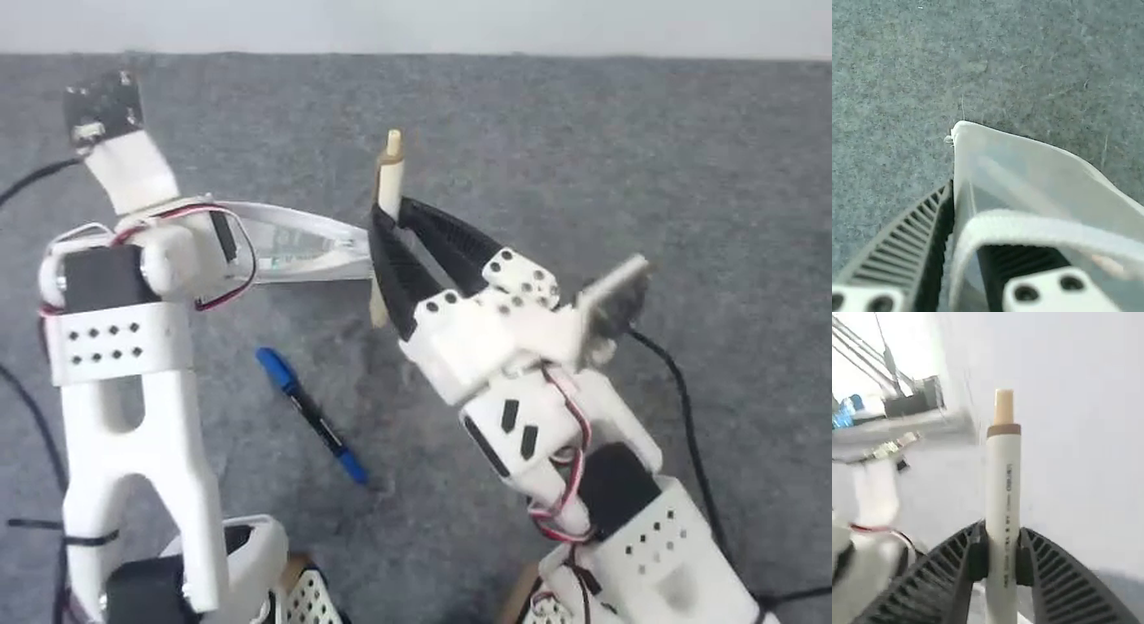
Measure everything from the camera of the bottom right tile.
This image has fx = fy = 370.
Operator: the depth at the cluttered ledge @ (897, 421)? Answer in centimeters.
Robot: 83.5 cm
Operator: Of the spot at (981, 400) and the spot at (875, 332), which is a longer way from the camera?
Robot: The spot at (875, 332)
Operator: Compute the norm of the vector from the cluttered ledge @ (897, 421) to the spot at (981, 400). Answer in centimeters.
Robot: 25.6 cm
Operator: Depth order question: does the spot at (1107, 390) come after the spot at (998, 380) going away from the camera? (yes/no)
Robot: No
Operator: Quick one: depth of the spot at (835, 454)? Answer in centimeters.
Robot: 119.1 cm
Operator: How far apart, point to point, are the spot at (875, 332) and the spot at (836, 418)? Answer in centimeters.
Robot: 27.4 cm
